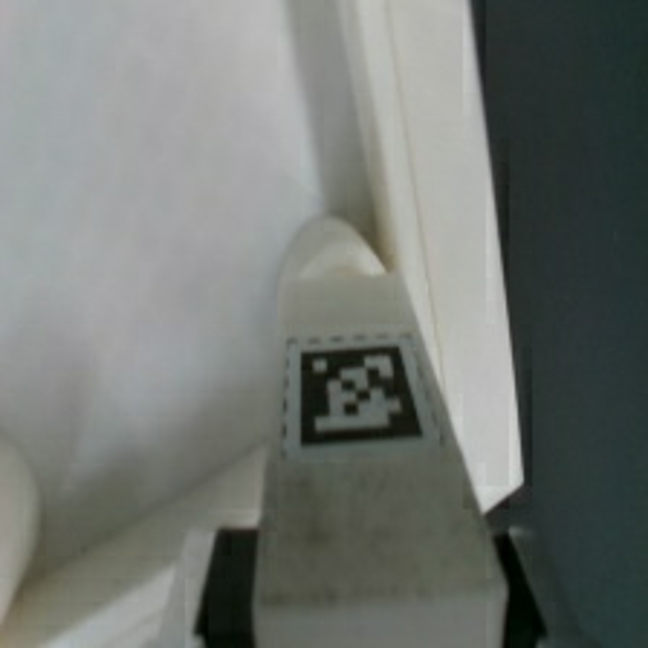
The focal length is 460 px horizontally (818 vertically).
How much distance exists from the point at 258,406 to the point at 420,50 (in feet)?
0.268

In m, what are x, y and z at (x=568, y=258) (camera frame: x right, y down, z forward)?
(0.086, -0.012, 0.165)

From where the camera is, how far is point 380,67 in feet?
0.381

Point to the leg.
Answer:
(354, 406)

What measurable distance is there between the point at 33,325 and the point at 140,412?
0.034 meters

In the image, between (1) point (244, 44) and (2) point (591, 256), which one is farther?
(2) point (591, 256)

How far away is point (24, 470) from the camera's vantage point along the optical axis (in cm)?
14.4

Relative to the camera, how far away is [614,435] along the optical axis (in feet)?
0.588

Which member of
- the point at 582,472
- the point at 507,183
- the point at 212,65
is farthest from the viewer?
the point at 582,472

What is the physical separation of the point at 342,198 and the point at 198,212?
4.5 centimetres

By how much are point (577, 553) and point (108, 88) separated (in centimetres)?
19.4

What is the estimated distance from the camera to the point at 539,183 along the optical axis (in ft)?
0.520

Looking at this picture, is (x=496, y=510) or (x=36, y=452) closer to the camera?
(x=36, y=452)

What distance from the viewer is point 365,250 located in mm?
130

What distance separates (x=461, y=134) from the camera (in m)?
0.122

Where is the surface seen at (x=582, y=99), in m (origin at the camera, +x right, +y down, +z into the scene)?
(0.087, -0.042, 0.156)

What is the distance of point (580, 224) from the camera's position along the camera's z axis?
16.3 centimetres

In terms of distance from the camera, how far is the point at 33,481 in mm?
146
